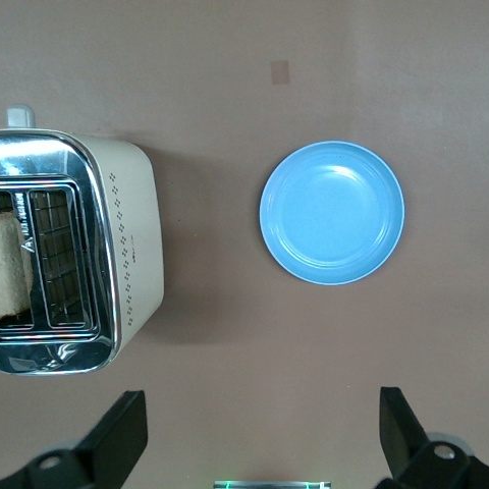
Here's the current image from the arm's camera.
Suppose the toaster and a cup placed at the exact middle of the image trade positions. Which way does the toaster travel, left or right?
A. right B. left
A

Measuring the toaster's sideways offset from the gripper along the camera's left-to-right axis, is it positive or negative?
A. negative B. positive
A

